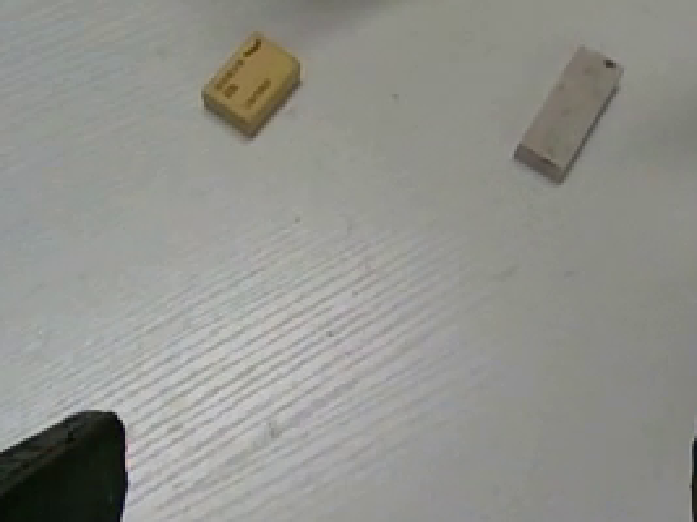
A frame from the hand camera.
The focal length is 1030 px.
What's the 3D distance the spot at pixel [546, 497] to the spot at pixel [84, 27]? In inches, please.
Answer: approximately 9.7in
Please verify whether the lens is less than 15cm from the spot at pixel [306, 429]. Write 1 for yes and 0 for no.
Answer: 0
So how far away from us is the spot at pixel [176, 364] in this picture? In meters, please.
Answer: approximately 0.359m
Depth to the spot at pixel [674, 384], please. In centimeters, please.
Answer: approximately 36.9cm
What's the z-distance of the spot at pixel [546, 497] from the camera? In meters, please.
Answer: approximately 0.351m
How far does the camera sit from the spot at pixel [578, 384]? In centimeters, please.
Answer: approximately 36.7cm
